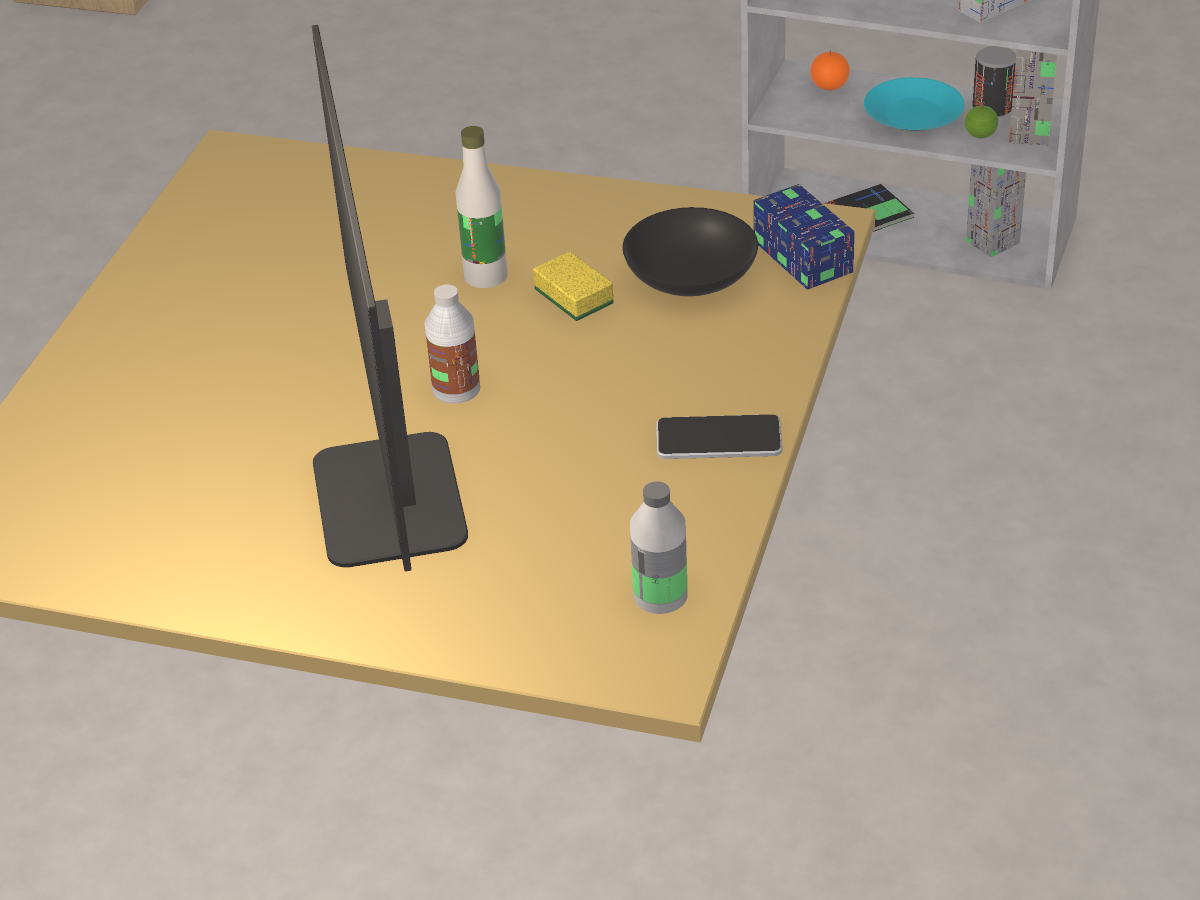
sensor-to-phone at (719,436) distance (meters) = 2.85
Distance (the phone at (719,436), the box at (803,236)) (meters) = 0.37
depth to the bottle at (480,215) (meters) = 3.05
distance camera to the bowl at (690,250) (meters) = 3.16
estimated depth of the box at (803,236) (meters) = 3.06
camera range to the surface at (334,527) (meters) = 2.74
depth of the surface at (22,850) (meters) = 3.26
